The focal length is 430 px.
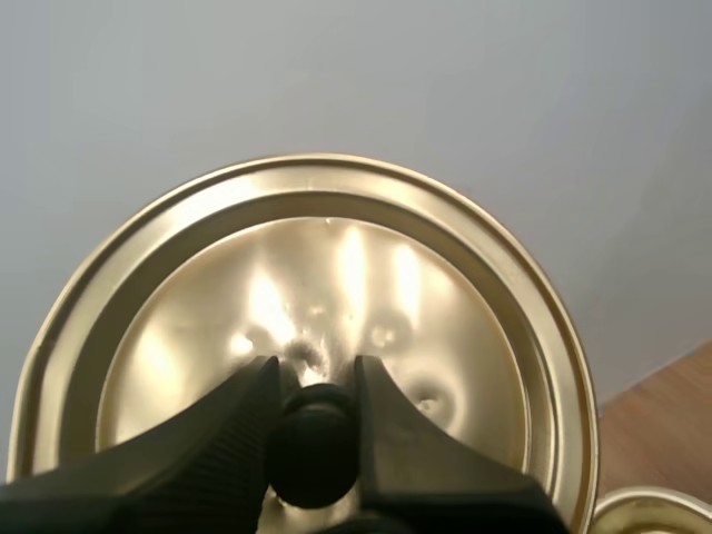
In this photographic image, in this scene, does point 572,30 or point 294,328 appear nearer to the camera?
point 294,328

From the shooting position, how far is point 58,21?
247 millimetres

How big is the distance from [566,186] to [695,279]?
245 millimetres

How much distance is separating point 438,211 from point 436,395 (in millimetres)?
59

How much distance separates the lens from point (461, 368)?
0.141 meters

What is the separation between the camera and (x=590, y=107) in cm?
33.9

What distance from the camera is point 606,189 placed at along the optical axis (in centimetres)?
38.6

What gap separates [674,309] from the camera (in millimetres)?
504

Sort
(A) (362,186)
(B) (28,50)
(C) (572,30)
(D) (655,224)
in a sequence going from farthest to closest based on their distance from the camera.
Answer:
1. (D) (655,224)
2. (C) (572,30)
3. (B) (28,50)
4. (A) (362,186)

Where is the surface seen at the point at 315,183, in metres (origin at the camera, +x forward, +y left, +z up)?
(0.138, 0.016, 0.026)

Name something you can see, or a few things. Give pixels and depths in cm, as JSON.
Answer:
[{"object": "round gold metal lid", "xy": [335, 279], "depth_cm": 14.3}]

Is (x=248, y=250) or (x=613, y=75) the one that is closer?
(x=248, y=250)

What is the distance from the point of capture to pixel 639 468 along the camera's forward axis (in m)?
0.502

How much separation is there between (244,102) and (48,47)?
0.113 meters

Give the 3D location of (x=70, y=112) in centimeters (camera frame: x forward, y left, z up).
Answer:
(27.2, 18.6, 9.7)

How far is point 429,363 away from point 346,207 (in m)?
0.058

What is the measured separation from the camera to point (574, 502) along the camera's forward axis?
127 millimetres

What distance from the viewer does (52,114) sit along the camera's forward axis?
0.886ft
